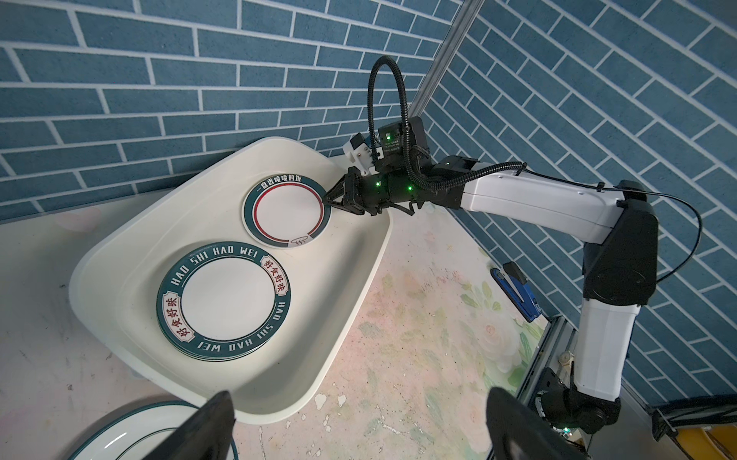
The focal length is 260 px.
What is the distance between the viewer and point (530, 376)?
0.590m

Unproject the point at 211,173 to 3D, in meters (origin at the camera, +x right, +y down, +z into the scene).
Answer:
(-0.251, -0.124, 0.438)

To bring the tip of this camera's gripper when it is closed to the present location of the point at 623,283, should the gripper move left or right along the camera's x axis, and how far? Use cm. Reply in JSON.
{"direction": "right", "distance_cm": 31.5}

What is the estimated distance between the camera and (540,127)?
0.647 m

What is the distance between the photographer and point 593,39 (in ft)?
1.765

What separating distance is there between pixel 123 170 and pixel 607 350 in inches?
31.56

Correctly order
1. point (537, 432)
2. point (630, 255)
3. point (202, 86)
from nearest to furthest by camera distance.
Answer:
point (537, 432)
point (630, 255)
point (202, 86)

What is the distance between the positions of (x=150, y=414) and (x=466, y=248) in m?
0.743

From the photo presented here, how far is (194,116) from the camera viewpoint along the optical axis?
0.448 m

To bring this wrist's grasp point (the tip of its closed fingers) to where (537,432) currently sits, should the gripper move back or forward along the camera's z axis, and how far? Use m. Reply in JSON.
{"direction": "back", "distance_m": 0.024}

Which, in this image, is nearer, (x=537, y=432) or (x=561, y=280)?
(x=537, y=432)

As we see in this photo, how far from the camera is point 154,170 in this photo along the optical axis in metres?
0.475

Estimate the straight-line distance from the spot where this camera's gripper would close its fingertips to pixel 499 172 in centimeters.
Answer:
35.2

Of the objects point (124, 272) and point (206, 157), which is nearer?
point (124, 272)

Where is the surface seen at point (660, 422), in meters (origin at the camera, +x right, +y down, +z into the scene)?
(0.755, 0.395, 0.642)

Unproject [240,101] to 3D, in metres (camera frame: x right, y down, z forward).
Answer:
(-0.220, -0.260, 0.478)

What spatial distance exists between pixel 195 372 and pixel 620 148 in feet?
2.944

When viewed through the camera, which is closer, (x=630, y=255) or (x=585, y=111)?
(x=630, y=255)

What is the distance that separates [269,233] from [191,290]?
170 millimetres

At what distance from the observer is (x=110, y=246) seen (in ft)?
1.067

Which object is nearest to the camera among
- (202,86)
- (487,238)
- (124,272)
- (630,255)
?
(630,255)

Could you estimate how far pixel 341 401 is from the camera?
0.412 metres

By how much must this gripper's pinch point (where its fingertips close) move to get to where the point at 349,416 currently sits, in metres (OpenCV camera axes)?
(-0.013, 0.191, 0.311)

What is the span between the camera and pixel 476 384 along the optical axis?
52.2cm

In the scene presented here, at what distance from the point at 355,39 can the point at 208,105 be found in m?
0.316

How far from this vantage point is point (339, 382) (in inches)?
16.77

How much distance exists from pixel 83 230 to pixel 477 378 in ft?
2.438
